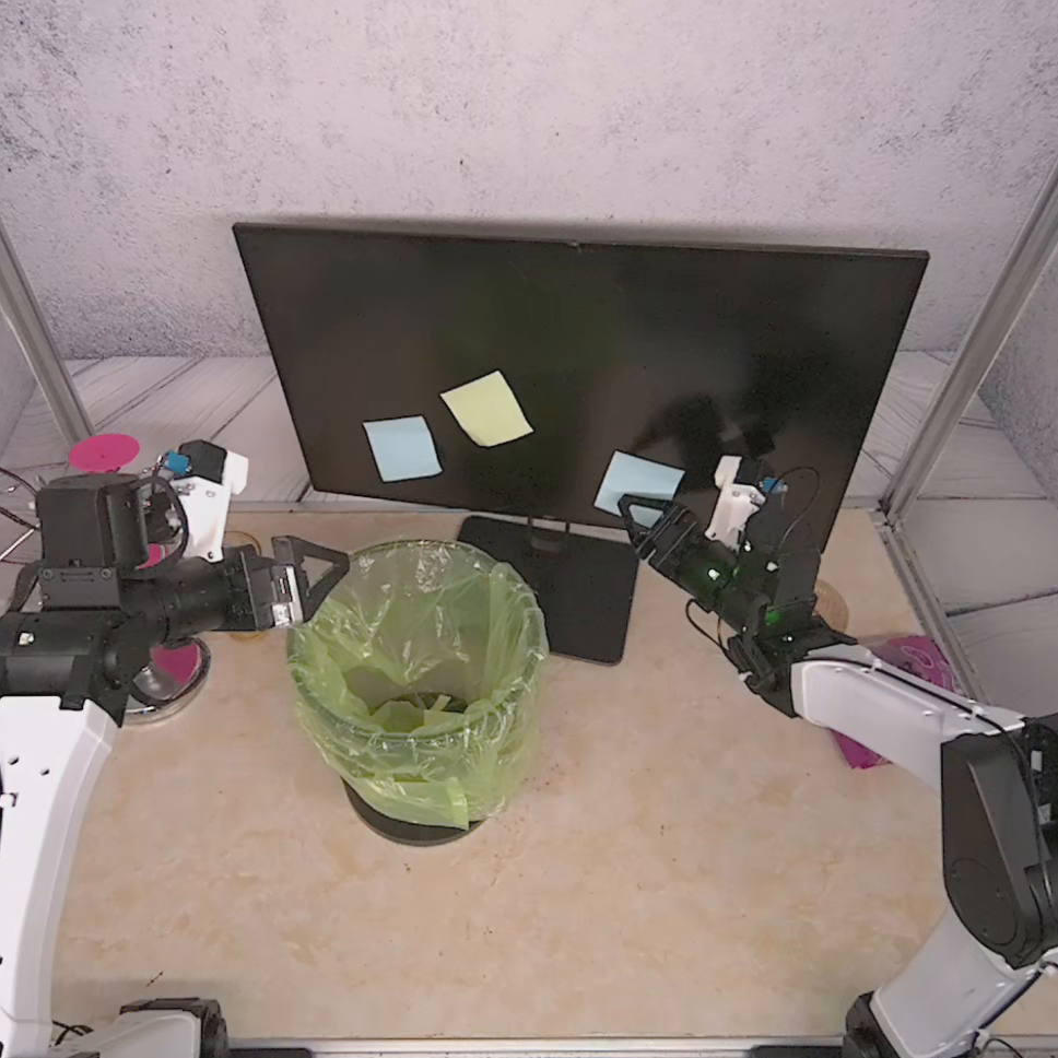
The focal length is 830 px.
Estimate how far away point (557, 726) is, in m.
0.997
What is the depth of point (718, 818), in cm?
92.2
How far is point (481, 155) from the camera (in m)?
0.891
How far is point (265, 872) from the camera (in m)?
0.885
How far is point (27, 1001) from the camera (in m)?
0.398
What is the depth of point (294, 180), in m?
0.913
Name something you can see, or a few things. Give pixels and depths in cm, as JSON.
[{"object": "mesh bin green bag", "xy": [416, 662], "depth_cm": 89.2}]
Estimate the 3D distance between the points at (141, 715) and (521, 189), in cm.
76.6
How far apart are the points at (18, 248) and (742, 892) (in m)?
1.084
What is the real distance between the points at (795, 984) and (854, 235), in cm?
81.6
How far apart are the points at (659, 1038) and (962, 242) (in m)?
0.934
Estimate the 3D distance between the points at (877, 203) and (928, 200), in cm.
5.6
